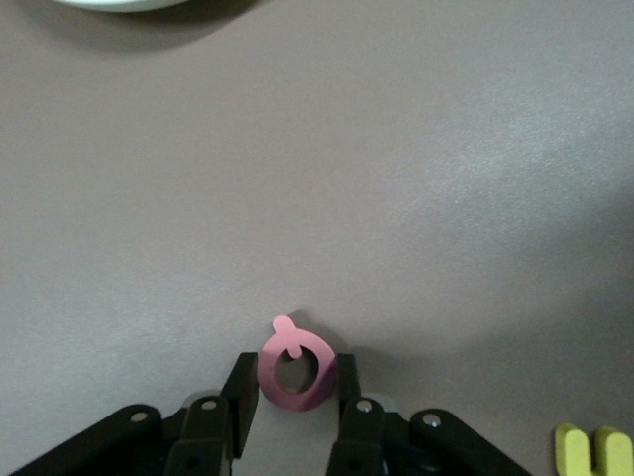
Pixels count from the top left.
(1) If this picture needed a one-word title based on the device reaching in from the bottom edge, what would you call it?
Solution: Gripper
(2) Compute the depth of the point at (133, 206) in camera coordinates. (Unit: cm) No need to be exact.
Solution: From the viewpoint of this photo, the point at (133, 206) is 18cm away.
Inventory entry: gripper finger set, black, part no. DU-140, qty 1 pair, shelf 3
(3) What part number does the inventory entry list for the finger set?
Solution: DU-140
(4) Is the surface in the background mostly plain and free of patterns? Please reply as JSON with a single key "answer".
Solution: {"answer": "yes"}
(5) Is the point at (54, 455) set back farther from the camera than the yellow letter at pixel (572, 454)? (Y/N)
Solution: N
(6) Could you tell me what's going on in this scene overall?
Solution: Two black gripper fingers come in from the bottom and close around a small pink ring-shaped piece with a little tail, resembling a letter Q. They are over a plain grey surface, with part of a yellow piece at the lower right and the edge of a pale rounded object at the upper left.
